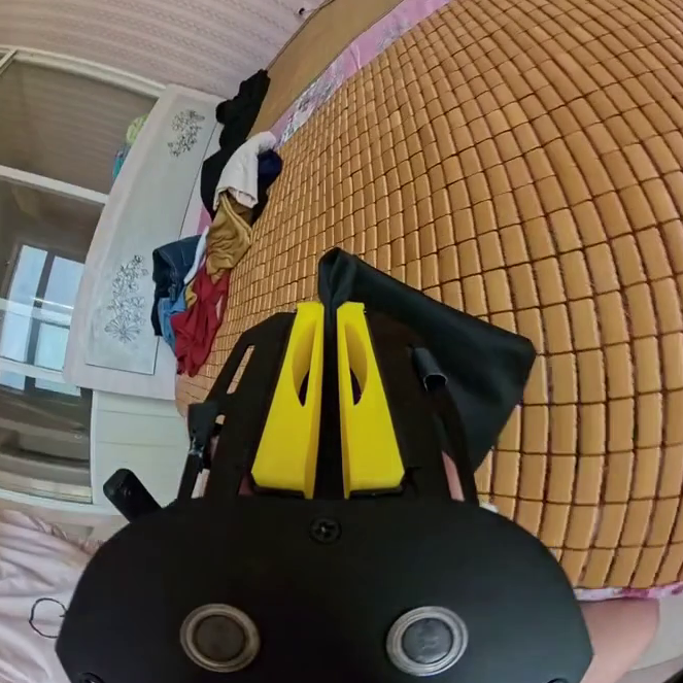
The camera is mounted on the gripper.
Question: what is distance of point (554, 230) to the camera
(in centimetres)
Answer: About 17.3 cm from the camera.

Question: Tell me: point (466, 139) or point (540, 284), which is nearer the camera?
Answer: It's point (540, 284).

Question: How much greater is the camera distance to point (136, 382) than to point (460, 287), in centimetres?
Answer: 73.1 cm more distance.

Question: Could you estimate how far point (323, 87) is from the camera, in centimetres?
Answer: Depth: 49.5 cm.

